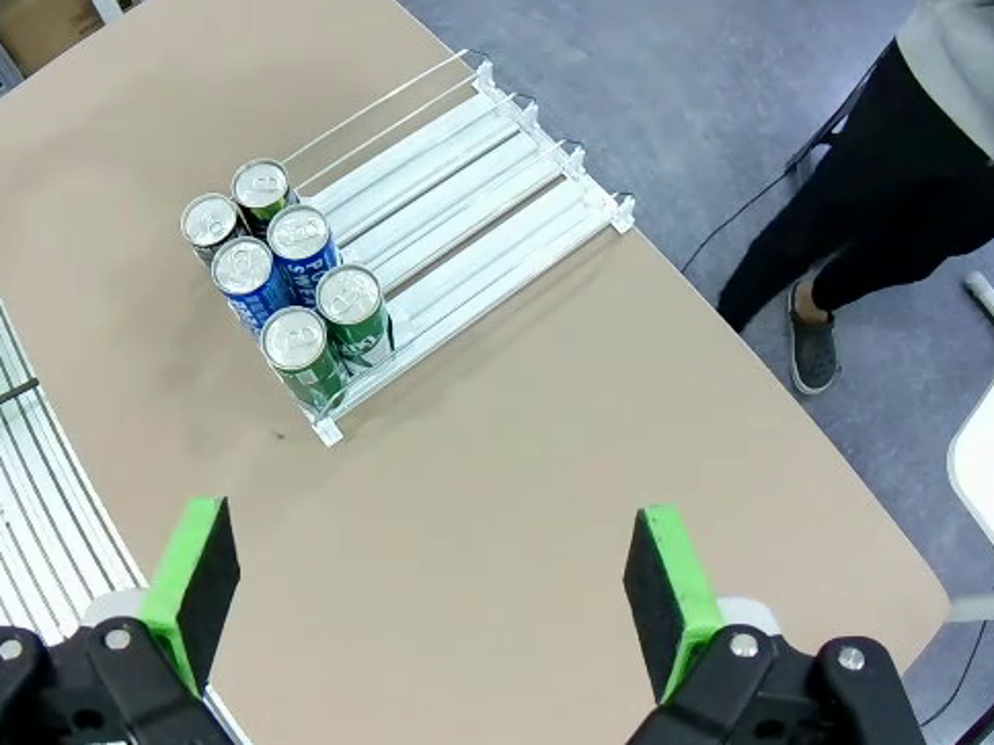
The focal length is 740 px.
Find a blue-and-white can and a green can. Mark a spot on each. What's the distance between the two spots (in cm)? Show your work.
Blue-and-white can: pixel (300, 239), depth ≈ 59.3 cm
Green can: pixel (294, 341), depth ≈ 56.0 cm
Gap across the image ≈ 8.2 cm
Depth gap = 59.3 − 56.0 = 3.3 cm
Straight-line distance = √(gap across the image² + depth gap²) = √(8.2² + 3.3²) = 8.8 cm
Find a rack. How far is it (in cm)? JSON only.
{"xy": [459, 212], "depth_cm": 74.8}
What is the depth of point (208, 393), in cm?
69.6
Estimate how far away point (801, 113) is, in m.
1.83
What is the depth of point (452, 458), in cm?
65.7
